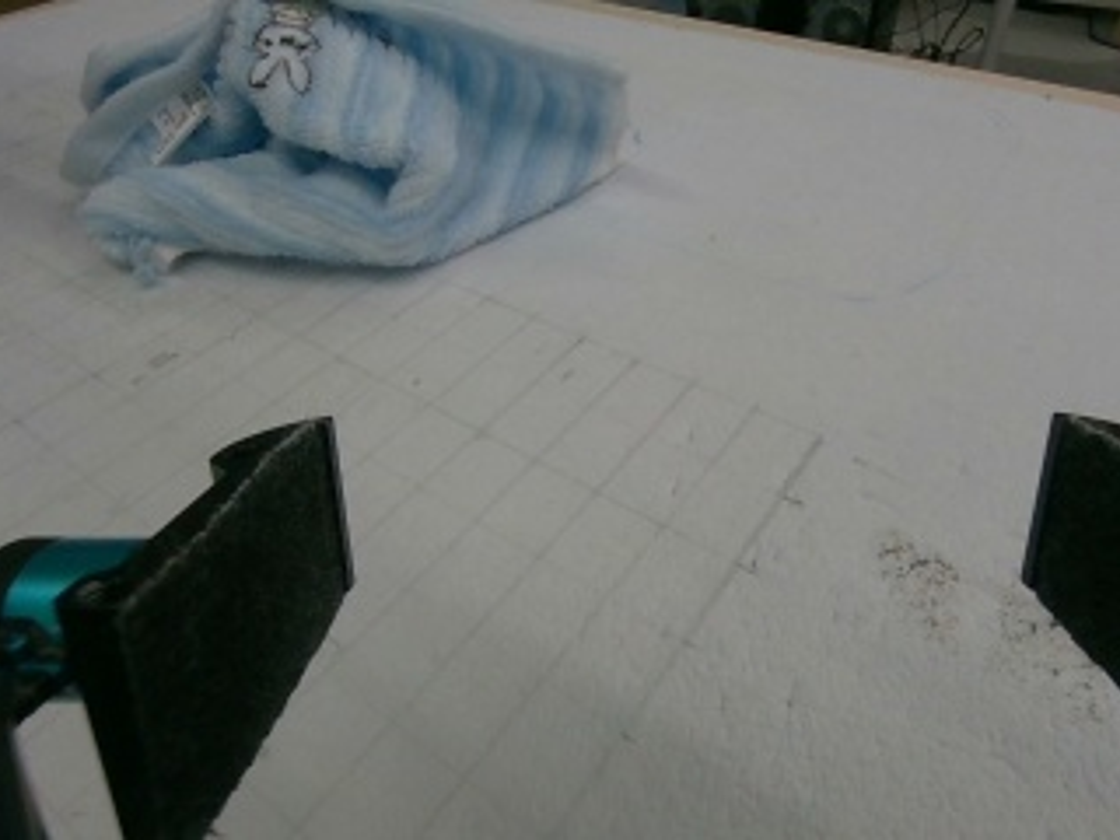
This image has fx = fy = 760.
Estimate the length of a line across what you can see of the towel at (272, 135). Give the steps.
Actual span ≈ 20.9 cm
Opposite edges: (66, 146), (625, 117)
Apparent span = √((625 - 66)² + (146 - 117)²) = 560 px
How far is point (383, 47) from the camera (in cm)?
24.8
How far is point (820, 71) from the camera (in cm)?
37.8
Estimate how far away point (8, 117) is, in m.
0.38
